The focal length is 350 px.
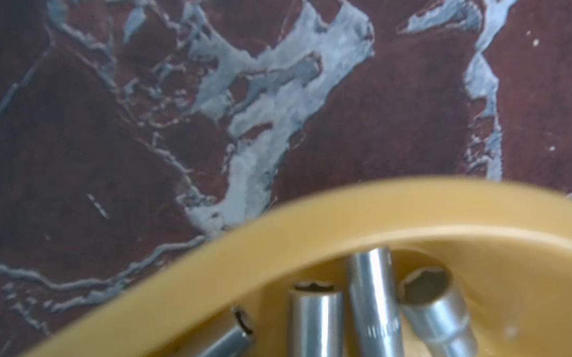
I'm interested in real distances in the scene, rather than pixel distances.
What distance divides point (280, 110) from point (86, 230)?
0.061m

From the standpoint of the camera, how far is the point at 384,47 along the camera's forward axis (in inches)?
4.02

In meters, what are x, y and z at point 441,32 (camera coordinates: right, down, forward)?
(0.045, -0.038, 0.102)

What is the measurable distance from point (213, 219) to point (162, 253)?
1.6 cm

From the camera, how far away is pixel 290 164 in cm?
10.1

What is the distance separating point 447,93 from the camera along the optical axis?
0.334 feet

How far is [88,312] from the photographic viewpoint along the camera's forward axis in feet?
0.328

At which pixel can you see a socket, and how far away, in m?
(315,346), 0.081 m

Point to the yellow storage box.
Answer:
[413,202]

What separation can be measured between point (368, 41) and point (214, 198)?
59 millimetres

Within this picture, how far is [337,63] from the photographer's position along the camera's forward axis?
0.102 m

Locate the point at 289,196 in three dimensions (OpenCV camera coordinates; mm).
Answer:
(1, 5, 101)

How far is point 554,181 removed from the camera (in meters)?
0.102

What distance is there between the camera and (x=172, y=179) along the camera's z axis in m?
0.101

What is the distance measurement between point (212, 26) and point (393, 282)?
8.0cm

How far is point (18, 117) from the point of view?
101 millimetres
